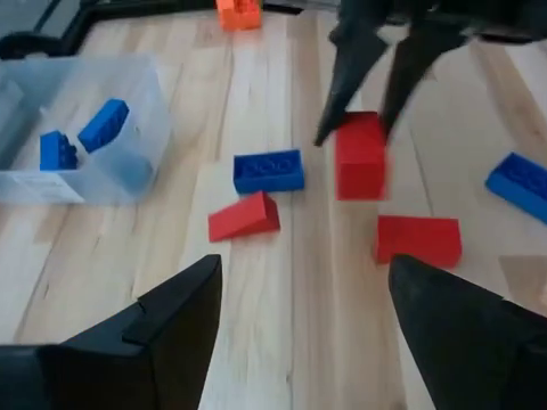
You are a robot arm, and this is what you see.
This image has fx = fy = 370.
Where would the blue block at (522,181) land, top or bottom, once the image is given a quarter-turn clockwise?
bottom
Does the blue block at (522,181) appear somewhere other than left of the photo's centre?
yes
